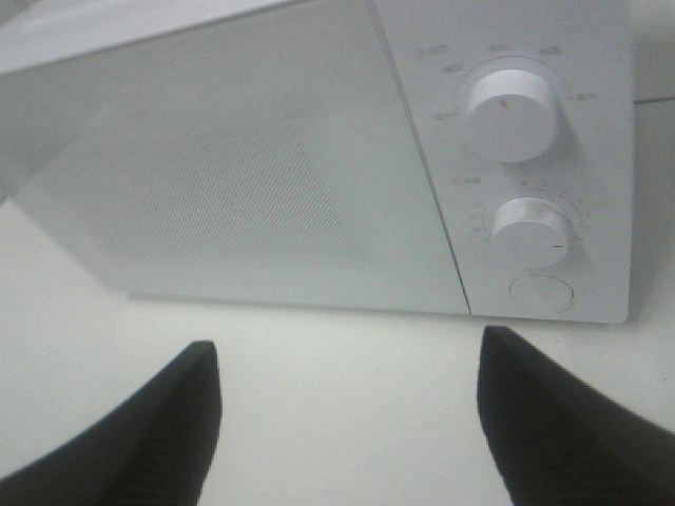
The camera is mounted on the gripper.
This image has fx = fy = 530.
Along the tool axis, the power knob at [531, 229] sits beyond the tool tip by 5.5 in.
Along the tool axis, the round button at [512, 113] sits beyond the tool tip by 4.6 in.
The planar move that aligns the end effector with the round button at [512, 113] is 2.9 in right and 1.6 in up.
Relative to my fingers, the power knob at [531, 229] is on my right.
